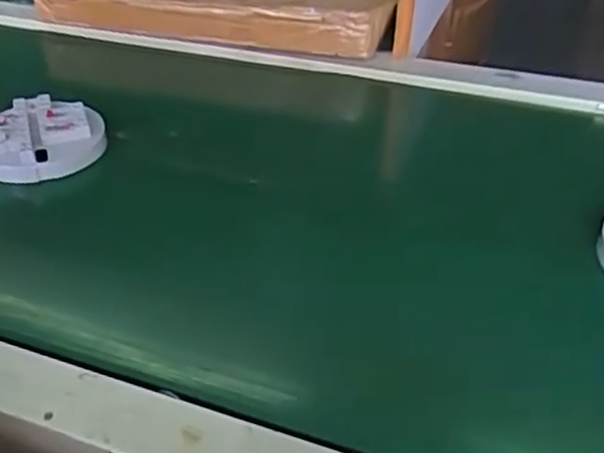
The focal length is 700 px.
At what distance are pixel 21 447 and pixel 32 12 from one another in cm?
55.0

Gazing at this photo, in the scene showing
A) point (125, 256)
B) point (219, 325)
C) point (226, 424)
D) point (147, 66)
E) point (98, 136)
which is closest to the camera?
point (226, 424)

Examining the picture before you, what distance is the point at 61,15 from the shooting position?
72.8cm

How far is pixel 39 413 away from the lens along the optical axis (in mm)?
338

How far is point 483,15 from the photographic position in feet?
4.922

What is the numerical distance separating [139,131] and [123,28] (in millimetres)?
171

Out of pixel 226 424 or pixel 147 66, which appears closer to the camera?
pixel 226 424

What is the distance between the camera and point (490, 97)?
625 millimetres

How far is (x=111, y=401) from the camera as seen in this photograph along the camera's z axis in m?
0.345

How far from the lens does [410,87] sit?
25.53 inches

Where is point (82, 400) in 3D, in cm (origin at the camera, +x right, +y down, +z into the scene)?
(-11.1, 8.8, 34.5)

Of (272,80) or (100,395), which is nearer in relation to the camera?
(100,395)

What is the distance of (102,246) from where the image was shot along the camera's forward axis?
0.586 meters

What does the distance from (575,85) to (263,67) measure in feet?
0.928

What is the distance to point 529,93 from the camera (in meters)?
0.621

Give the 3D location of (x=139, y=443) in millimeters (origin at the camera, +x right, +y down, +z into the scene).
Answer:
(-77, 102, 324)

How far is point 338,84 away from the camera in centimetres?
67.1

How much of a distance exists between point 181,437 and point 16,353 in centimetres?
10.9

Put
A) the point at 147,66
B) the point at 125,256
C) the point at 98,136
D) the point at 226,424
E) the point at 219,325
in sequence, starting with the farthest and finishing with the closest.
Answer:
the point at 147,66
the point at 219,325
the point at 125,256
the point at 98,136
the point at 226,424

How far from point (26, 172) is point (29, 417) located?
0.769 ft

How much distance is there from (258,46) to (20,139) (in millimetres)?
252

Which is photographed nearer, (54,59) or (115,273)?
(115,273)

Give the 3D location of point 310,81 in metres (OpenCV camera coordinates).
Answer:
(0.007, -0.139, 0.681)
